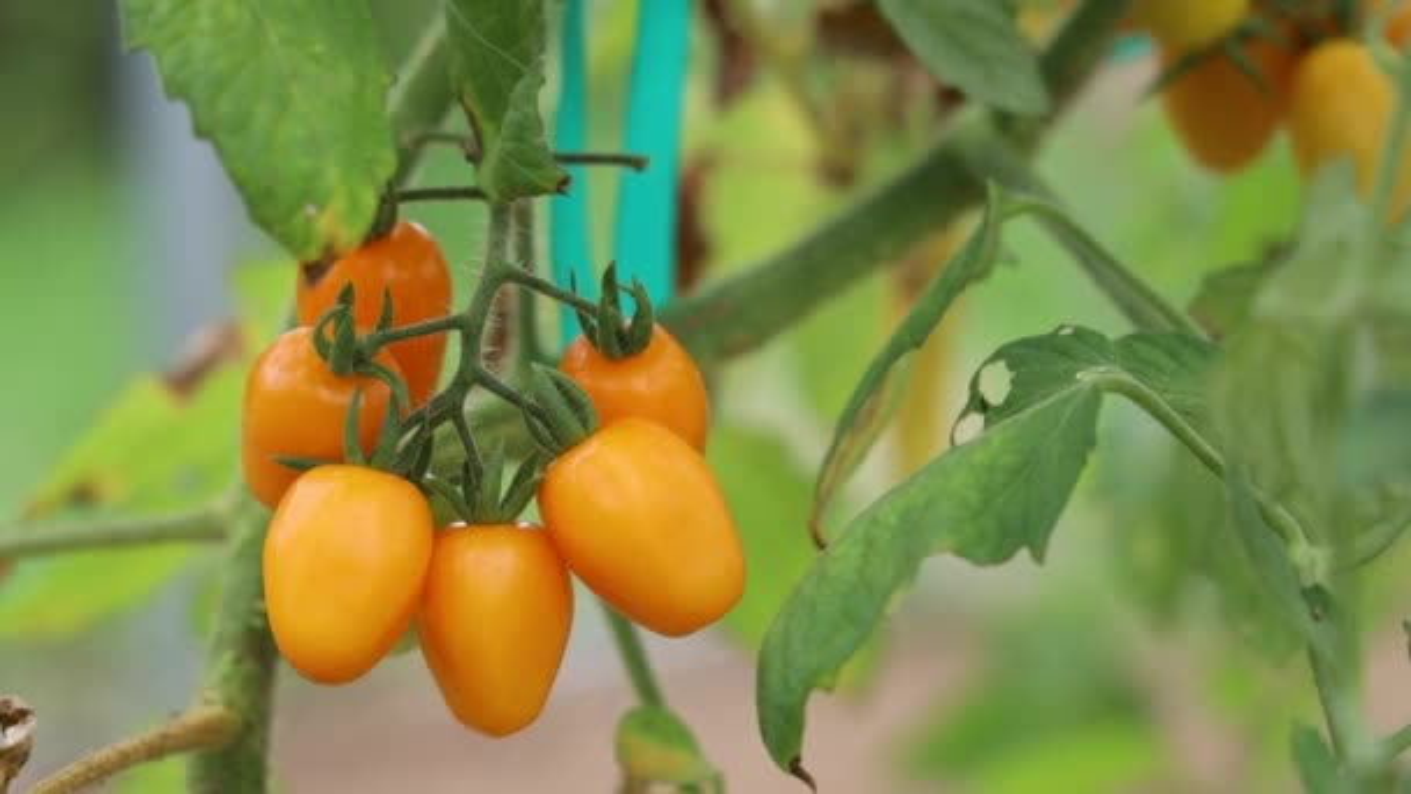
distance from the tomato cluster seen at (493, 558) to pixel (966, 35)? Use metres. Round it. 0.16 m
What's the distance to pixel (428, 567) from the camera position? Use metres. Round it. 0.54 m
Distance from camera to the tomato cluster seen at (493, 558): does it exceed 0.32 m? (Y/N) Y
Roughly how far is the green stem seen at (1203, 451) from the green leaf seen at (966, 500) in the actual scene? Use metres. Round it. 0.04 m
Let me check the distance from the ripe tomato seen at (344, 569) to pixel (407, 567). Use metres. Round it. 0.01 m
